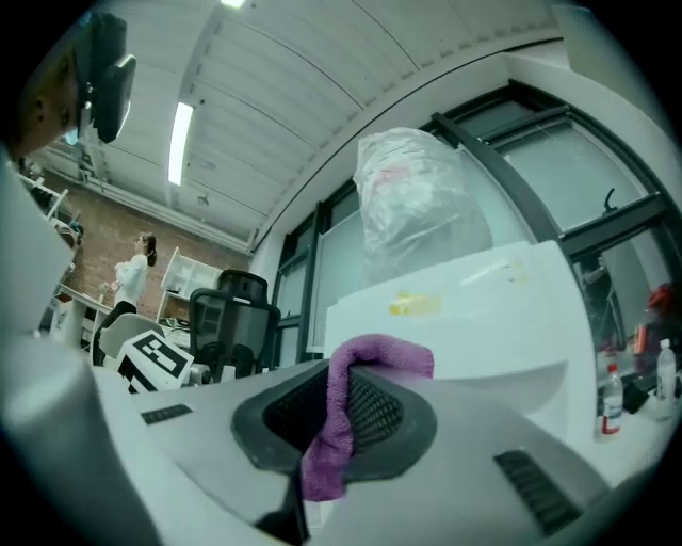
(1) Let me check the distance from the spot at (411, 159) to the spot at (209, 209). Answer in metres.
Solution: 3.38 m
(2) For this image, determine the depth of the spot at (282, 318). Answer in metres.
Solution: 1.77 m
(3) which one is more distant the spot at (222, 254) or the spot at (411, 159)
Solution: the spot at (222, 254)
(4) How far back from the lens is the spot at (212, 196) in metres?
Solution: 2.07 m
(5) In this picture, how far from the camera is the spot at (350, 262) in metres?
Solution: 1.32 m
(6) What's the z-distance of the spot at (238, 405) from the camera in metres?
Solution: 0.04 m
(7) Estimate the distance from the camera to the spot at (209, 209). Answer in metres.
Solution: 2.29 m
